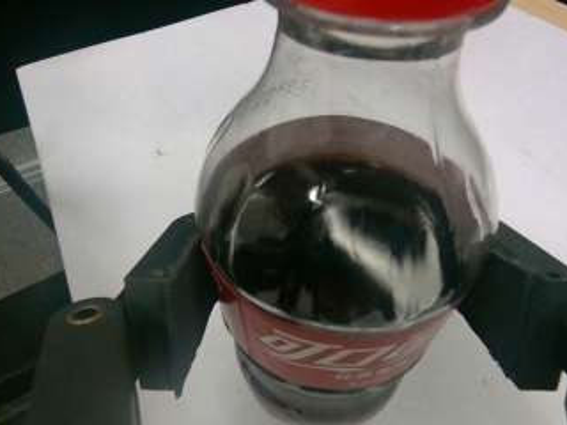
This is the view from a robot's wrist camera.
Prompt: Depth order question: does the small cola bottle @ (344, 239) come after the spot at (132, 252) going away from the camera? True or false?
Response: False

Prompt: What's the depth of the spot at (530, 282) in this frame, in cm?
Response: It's roughly 7.3 cm from the lens.

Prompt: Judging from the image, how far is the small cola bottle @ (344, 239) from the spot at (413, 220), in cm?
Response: Estimated: 1.3 cm.

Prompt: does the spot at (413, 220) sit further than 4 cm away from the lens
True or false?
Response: True

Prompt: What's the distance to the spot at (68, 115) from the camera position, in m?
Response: It's roughly 0.325 m from the lens.

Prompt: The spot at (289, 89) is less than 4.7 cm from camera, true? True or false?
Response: False

